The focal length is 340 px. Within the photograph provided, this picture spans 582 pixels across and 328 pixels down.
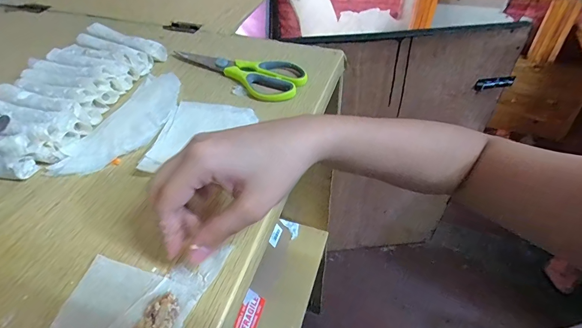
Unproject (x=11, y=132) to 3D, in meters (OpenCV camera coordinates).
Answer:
(-0.286, -0.032, 0.345)

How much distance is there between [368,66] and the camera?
788mm

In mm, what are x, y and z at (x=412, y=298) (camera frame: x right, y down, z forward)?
(456, 506, 1272)

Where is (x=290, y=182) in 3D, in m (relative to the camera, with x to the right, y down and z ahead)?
(0.000, 0.013, 0.240)

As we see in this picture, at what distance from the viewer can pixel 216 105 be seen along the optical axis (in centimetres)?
40.2

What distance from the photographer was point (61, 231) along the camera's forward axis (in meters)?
0.293

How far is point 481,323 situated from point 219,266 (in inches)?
50.01

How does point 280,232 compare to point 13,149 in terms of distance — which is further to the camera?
point 280,232

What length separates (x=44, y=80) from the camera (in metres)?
0.401

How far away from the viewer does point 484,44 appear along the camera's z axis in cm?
79.9

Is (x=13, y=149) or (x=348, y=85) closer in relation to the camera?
(x=13, y=149)

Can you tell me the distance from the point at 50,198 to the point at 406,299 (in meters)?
1.258

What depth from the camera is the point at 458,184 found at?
0.354m

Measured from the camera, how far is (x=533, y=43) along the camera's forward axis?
131.7cm

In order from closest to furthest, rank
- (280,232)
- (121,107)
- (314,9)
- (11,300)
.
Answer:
(11,300) < (121,107) < (280,232) < (314,9)

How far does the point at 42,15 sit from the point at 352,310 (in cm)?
123.5

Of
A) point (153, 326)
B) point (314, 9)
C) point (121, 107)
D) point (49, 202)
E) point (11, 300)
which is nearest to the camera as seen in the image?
point (153, 326)

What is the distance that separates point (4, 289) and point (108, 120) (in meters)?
0.198

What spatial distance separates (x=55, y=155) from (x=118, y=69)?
13.5 cm

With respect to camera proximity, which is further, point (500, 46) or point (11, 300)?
point (500, 46)

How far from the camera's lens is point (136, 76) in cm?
44.9

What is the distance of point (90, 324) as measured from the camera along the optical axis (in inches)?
9.32

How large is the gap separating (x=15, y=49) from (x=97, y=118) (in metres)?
0.377
